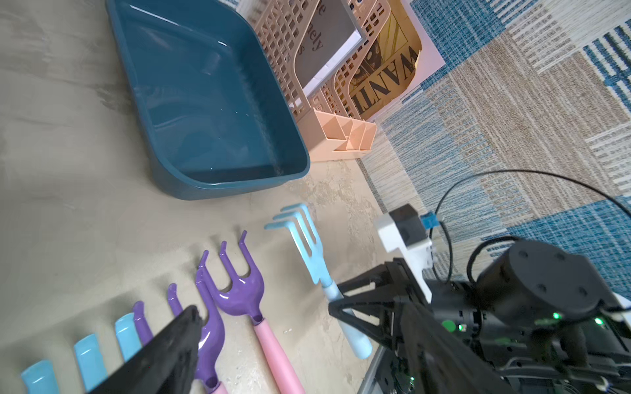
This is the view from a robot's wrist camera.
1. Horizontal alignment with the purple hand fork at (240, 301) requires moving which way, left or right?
left
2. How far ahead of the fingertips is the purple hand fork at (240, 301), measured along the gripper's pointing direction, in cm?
12.6 centimeters
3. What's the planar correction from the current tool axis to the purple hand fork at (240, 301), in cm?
left 8.4 centimeters and down 15.2 centimeters
